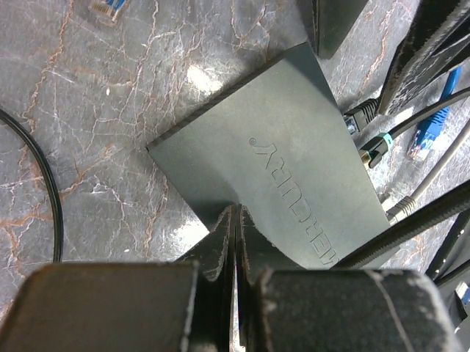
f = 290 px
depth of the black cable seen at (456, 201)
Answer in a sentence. Relative to the camera, the black cable seen at (456, 201) sits at a depth of 8.5 centimeters.
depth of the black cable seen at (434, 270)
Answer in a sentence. The z-distance from the camera to the black cable seen at (434, 270) is 27.0 centimeters.
